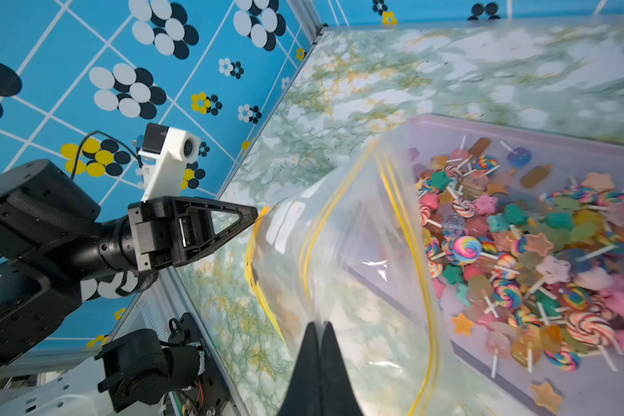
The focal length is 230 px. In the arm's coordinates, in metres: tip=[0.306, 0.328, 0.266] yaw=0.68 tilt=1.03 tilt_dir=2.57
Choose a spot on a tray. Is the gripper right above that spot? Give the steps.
Tray: at (580, 389)
Going straight down, the gripper lands at: (406, 336)
Offset right in the picture: about 0.144 m
Offset up in the picture: about -0.039 m
Picture right, in the arm's axes = (cos(yaw), sin(yaw)) = (cos(0.68), sin(0.68)) = (0.778, 0.629)
Picture up, in the arm's axes = (-sin(yaw), cos(yaw)) = (-0.629, 0.778)
Move = offset right * picture right + offset up * picture up = 0.144 * (0.778, 0.629) + (-0.039) * (-0.629, 0.778) = (0.137, 0.060) m
Goal = tip + move = (0.306, 0.328) + (0.137, 0.060) = (0.443, 0.388) m
Distance to move = sqrt(0.137^2 + 0.060^2) = 0.150 m
Lined up (within 0.02 m)? 0.150 >= 0.02, so no
